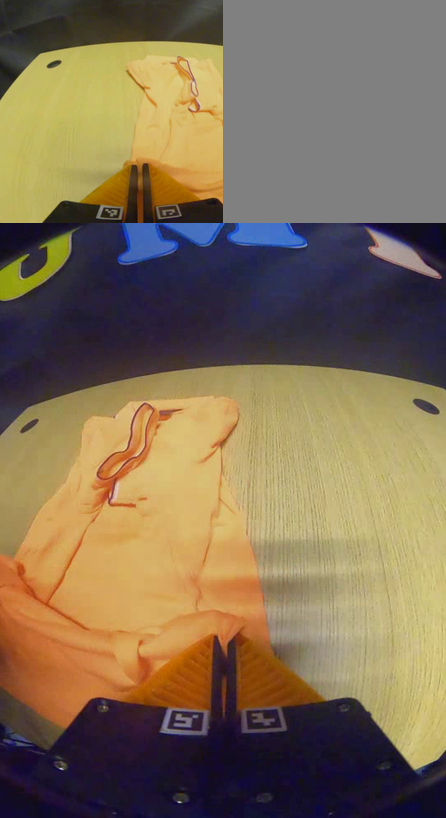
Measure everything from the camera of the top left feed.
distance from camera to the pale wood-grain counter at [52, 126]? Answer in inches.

About 11.2 in

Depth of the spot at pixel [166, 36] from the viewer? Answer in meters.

About 0.501 m

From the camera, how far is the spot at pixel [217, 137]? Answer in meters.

About 0.204 m

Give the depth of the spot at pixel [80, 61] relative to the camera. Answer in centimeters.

About 46.6 cm

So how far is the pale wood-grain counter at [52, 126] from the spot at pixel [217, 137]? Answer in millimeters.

About 319 mm

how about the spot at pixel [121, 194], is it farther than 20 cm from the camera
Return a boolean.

False

